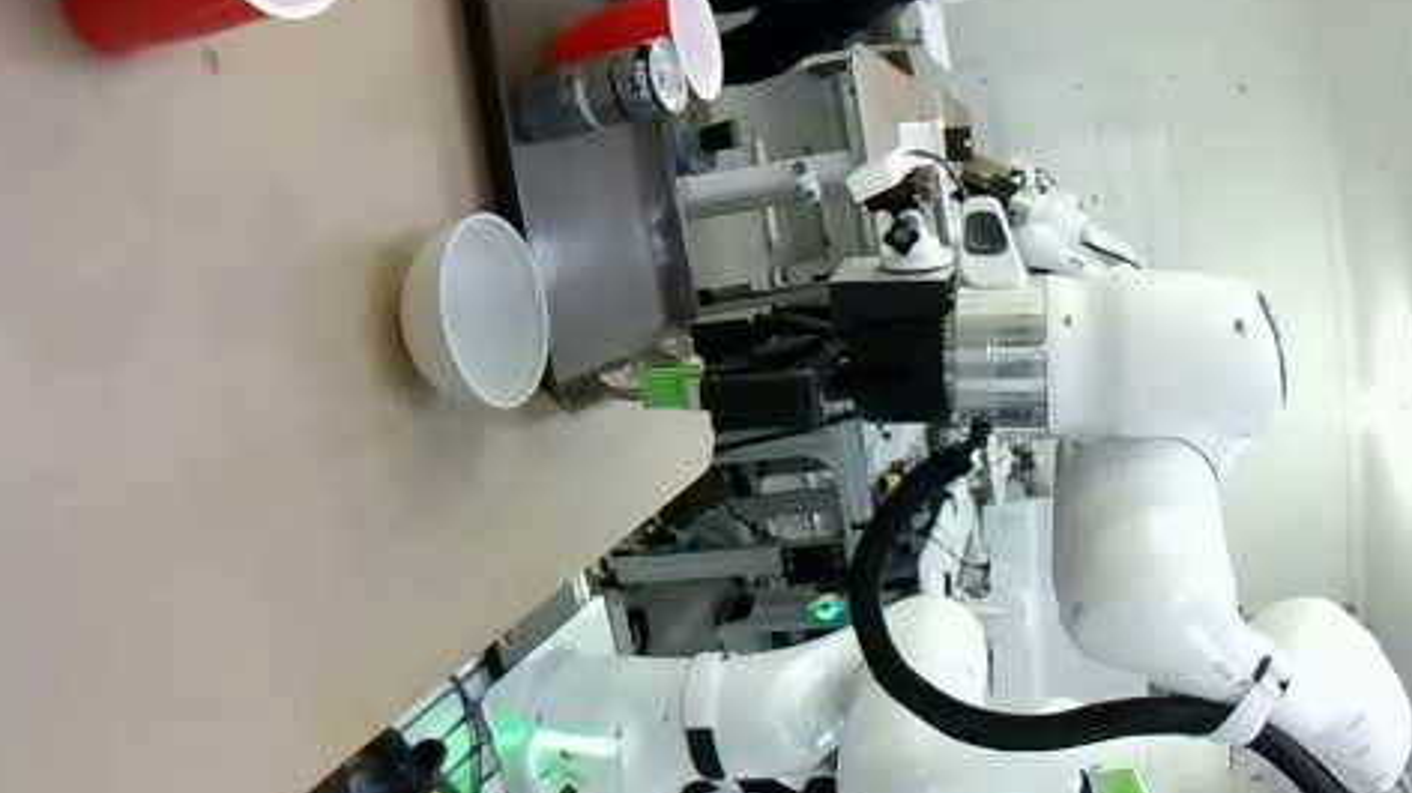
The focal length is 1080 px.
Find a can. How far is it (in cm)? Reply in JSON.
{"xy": [638, 82], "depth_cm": 71.6}
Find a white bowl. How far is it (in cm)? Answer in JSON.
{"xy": [474, 288], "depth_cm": 64.4}
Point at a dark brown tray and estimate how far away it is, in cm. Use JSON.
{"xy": [593, 198], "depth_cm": 82.3}
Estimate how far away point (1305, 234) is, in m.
4.082
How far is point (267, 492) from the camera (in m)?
0.541
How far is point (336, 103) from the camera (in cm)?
61.0
